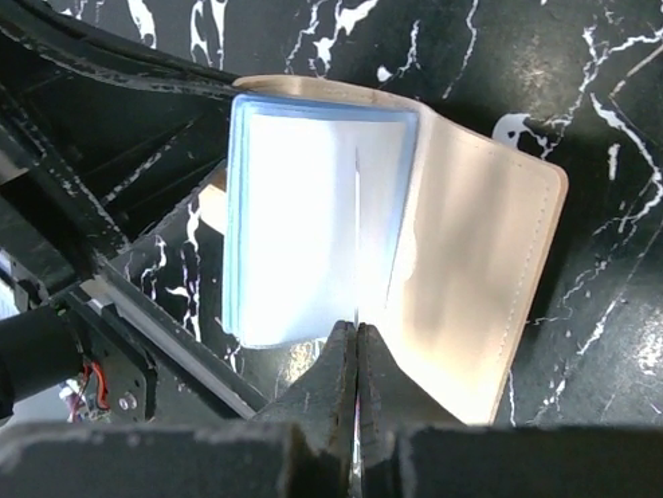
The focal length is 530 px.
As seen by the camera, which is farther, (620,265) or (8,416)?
(8,416)

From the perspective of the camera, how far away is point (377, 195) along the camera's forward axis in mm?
187

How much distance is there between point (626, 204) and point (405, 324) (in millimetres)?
93

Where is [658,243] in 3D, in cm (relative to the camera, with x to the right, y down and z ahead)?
(10.3, -0.2, 15.8)

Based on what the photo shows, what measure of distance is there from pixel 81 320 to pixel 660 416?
393 millimetres

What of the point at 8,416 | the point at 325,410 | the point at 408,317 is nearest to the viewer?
the point at 325,410

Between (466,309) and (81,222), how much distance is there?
0.14 m

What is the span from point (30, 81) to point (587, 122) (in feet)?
0.53

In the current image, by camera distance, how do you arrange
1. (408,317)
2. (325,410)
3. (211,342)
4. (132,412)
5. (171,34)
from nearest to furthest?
1. (325,410)
2. (408,317)
3. (171,34)
4. (211,342)
5. (132,412)

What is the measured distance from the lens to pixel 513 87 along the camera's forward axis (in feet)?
0.57

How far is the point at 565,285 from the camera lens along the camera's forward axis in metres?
0.18

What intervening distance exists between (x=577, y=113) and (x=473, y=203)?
44 mm

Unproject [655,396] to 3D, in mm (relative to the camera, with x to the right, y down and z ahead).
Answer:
(111, 50, 169)

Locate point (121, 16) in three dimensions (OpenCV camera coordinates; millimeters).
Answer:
(-115, -128, 300)

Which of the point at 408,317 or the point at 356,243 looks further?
the point at 408,317

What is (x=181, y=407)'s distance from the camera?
0.37 metres

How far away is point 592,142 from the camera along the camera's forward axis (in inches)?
6.43

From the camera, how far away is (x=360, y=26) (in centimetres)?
20.6

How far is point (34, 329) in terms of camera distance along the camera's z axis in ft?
1.32

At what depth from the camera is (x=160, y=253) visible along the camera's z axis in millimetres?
340

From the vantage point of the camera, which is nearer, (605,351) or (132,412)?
(605,351)

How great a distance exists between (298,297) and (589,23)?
5.01 inches

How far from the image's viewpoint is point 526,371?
0.649ft
